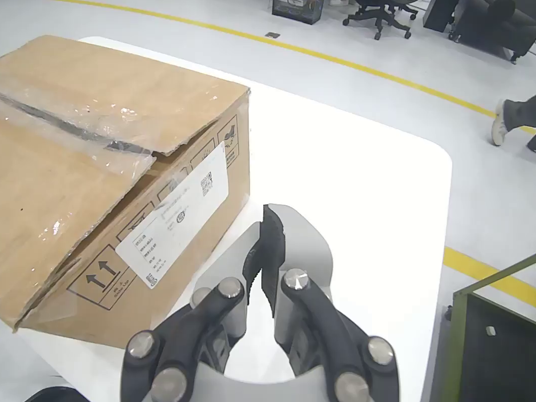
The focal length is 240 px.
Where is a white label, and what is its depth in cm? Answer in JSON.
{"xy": [175, 213], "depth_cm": 19.9}
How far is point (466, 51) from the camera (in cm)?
240.0
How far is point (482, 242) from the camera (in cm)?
113.0
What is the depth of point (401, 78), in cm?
190.7
